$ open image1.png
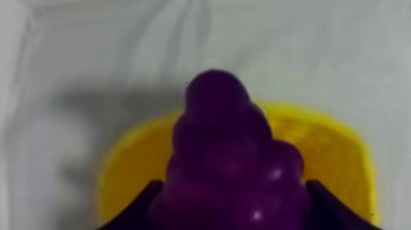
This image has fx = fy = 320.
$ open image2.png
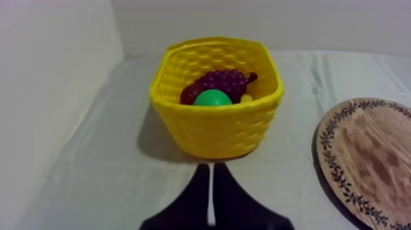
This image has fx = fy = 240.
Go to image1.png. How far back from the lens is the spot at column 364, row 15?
34.8cm
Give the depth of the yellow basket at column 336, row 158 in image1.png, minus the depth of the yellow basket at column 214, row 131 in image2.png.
-7.9cm
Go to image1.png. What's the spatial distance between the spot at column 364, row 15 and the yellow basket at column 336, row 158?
21.3cm
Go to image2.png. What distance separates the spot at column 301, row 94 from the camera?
48.4cm
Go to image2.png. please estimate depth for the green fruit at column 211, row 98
39.8cm
